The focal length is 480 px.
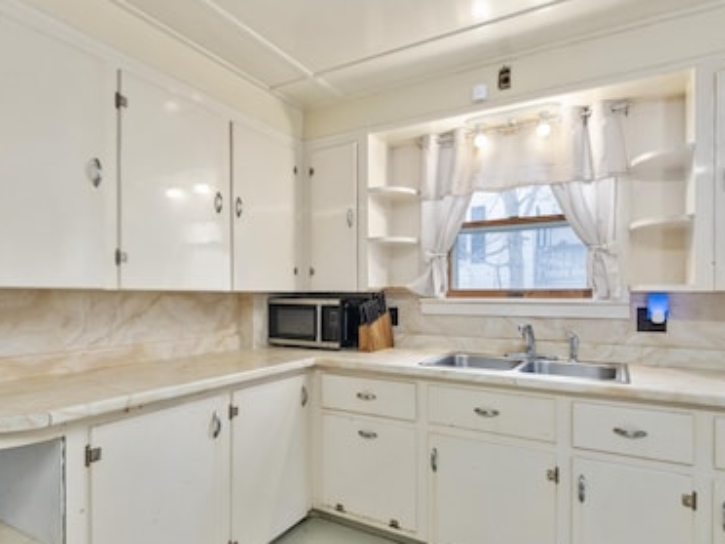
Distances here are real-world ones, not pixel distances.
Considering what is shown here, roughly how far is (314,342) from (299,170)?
1137mm

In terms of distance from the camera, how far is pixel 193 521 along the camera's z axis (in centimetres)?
191

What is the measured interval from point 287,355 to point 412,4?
5.97ft

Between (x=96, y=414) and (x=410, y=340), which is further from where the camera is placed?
(x=410, y=340)

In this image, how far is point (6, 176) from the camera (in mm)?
1677

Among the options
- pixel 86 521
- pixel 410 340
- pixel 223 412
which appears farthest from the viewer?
pixel 410 340

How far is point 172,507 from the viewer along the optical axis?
1.82 meters

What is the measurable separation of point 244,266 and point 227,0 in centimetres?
127

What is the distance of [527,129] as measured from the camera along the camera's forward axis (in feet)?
9.19

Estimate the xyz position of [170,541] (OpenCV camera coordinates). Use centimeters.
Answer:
(-74, 104, 180)

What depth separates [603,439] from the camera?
193 cm

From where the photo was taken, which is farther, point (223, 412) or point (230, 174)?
point (230, 174)

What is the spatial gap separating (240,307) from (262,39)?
1.56 metres

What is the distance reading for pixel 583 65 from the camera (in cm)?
241

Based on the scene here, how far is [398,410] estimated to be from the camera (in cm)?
241

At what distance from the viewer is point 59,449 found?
4.88 feet

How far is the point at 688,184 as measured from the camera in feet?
7.43

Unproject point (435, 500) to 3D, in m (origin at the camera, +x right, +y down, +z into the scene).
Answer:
(0.36, 1.12, 2.29)

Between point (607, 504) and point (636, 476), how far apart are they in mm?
167

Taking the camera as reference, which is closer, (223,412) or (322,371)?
(223,412)

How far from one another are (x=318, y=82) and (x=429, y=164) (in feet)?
2.67

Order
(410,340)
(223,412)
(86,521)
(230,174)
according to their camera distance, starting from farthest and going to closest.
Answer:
(410,340), (230,174), (223,412), (86,521)

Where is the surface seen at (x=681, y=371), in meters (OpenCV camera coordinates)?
(1.50, 0.47, 2.24)
